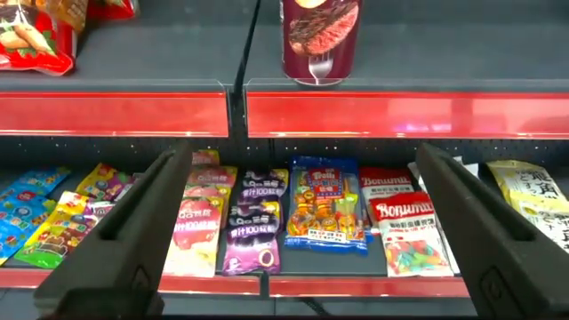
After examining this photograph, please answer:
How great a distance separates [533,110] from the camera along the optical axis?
0.252m

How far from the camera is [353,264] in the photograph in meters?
0.576

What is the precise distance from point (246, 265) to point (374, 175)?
0.376 m

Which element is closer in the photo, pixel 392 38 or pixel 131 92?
pixel 131 92

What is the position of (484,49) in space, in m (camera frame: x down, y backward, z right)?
(-0.121, -0.304, 0.208)

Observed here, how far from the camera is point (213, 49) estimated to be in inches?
12.33

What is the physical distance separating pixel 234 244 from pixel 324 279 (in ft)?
0.626

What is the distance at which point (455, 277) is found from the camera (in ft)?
1.848

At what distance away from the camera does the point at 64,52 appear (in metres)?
0.296

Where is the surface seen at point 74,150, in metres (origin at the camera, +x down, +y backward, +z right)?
(-0.038, -0.762, -0.559)

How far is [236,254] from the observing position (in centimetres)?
57.9

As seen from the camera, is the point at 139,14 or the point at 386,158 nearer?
the point at 139,14

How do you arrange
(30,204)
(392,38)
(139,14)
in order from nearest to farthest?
(392,38) < (139,14) < (30,204)

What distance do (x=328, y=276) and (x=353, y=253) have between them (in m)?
0.069

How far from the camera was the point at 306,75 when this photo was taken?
253 mm

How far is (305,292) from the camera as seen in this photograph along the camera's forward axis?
57.1cm

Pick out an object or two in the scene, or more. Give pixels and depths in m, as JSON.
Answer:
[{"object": "maroon can", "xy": [321, 40], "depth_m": 0.230}]

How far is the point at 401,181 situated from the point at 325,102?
50.6 centimetres
